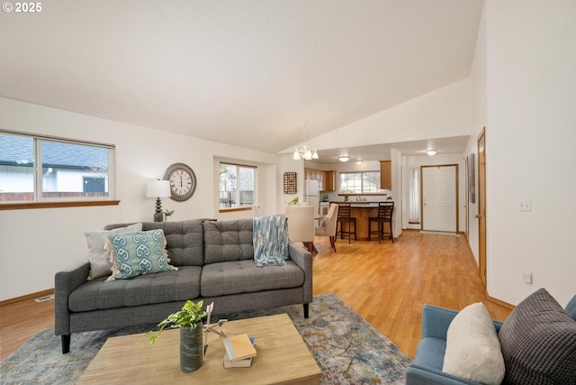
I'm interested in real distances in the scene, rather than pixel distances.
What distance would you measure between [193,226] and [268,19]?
2.29m

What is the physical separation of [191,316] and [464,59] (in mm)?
5121

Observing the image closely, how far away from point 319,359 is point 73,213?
3.57m

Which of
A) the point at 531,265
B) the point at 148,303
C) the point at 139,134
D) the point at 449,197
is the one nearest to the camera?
the point at 148,303

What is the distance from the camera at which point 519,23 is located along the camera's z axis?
2727 mm

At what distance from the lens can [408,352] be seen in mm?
2043

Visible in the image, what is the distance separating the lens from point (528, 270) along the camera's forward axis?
2707 millimetres

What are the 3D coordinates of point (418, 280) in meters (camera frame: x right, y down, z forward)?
(1.82, 1.23, 3.72)

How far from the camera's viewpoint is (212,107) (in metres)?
4.23

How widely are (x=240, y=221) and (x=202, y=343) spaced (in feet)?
6.01

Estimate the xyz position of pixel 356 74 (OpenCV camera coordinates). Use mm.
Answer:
(1034, -1771, 4000)

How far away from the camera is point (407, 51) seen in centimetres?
365

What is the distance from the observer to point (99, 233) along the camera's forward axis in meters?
2.46

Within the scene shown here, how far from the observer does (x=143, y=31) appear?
248 cm

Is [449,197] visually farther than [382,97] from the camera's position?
Yes

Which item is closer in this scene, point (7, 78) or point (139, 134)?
point (7, 78)

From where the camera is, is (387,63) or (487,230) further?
(387,63)

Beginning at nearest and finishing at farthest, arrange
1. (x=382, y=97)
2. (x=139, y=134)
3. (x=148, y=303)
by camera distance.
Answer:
(x=148, y=303) → (x=139, y=134) → (x=382, y=97)

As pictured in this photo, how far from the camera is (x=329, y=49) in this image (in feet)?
10.8

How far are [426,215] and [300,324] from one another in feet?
22.1

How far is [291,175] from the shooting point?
738 centimetres

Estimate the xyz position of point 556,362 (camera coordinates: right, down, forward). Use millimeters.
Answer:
(854, 541, 847)

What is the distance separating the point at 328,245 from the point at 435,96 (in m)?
3.73
